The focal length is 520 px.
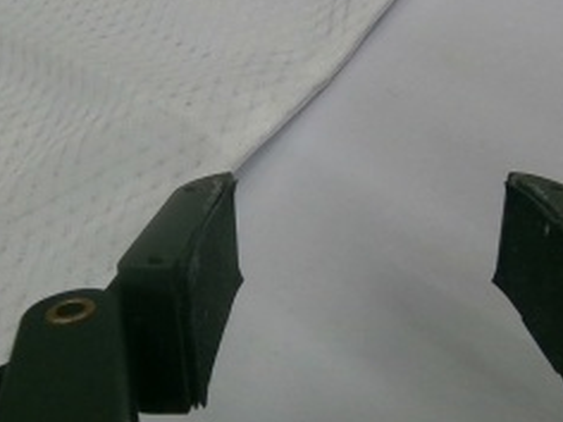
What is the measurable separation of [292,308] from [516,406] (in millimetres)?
61

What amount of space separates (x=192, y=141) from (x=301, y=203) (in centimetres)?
4.2

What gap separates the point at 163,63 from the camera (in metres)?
0.187

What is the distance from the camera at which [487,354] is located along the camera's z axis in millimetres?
124

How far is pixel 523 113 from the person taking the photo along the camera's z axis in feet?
0.498

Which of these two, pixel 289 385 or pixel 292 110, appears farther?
pixel 292 110

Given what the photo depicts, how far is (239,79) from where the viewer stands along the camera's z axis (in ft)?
0.582

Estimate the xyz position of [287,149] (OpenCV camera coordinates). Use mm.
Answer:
(2, -20, 165)

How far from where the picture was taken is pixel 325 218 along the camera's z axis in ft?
0.497

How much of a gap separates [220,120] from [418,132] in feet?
0.209

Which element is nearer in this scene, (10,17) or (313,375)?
(313,375)

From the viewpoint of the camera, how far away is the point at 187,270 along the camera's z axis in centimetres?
7.3

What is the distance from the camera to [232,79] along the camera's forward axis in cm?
17.8

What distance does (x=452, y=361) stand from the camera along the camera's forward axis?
0.126 m

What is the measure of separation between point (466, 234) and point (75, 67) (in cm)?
14.8

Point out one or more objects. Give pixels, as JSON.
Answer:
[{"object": "mesh bag", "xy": [51, 77]}]

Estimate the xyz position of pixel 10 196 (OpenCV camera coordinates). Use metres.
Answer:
(-0.084, -0.005, 0.173)

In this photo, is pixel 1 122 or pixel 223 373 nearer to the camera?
pixel 223 373
